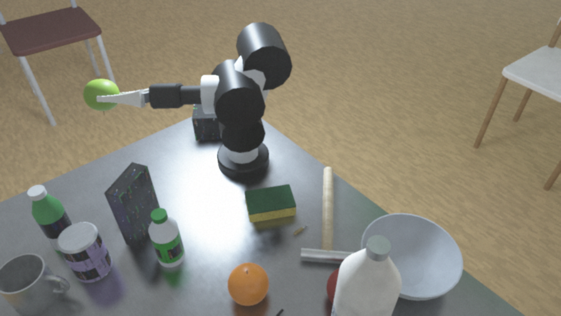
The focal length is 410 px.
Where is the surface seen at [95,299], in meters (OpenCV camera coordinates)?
(-0.364, 0.278, 0.801)

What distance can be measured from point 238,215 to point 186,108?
1.60 meters

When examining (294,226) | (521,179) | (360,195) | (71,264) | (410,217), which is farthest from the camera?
(521,179)

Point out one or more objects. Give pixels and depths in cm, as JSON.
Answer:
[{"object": "bottle", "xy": [49, 214], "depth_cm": 79.7}, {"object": "can", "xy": [84, 252], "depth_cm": 76.5}, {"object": "sponge", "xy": [270, 203], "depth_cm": 93.9}]

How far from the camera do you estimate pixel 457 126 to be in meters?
2.29

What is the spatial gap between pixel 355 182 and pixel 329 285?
1.25 m

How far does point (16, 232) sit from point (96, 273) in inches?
10.28

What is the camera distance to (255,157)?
105.2 centimetres

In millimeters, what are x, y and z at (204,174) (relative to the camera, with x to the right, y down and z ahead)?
(-198, 43, 1057)

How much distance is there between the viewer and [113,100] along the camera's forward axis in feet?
2.72

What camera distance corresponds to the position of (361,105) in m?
2.45

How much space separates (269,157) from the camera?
1.11m

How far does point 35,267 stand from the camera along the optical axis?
0.81 m

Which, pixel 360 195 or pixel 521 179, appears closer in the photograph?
pixel 360 195

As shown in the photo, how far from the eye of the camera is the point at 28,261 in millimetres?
797

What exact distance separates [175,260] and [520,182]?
1.78 m

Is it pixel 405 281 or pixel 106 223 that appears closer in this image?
pixel 405 281

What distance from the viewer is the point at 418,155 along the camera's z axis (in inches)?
83.38
